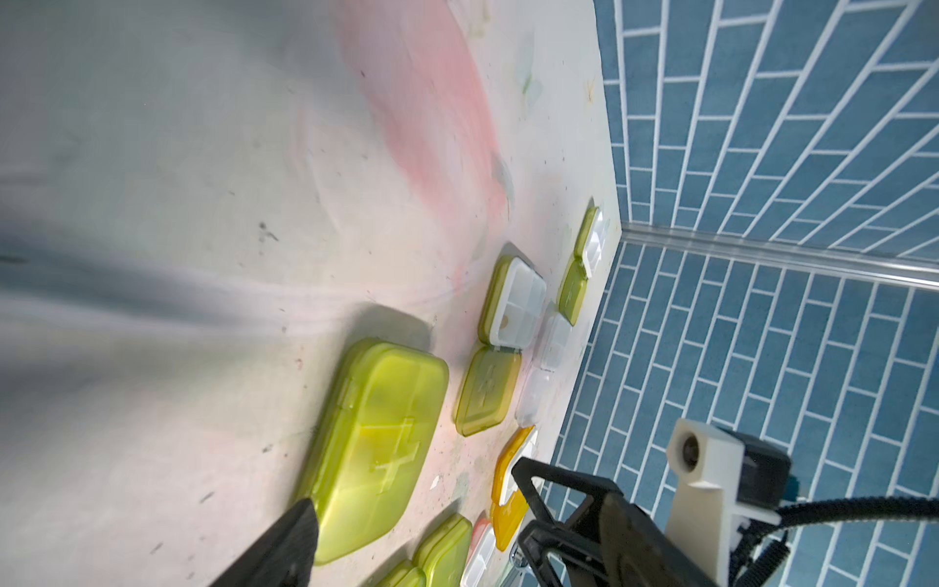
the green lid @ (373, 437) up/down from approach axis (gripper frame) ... 27 mm down
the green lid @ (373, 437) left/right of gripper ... Left
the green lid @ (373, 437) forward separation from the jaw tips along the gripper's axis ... 49 mm
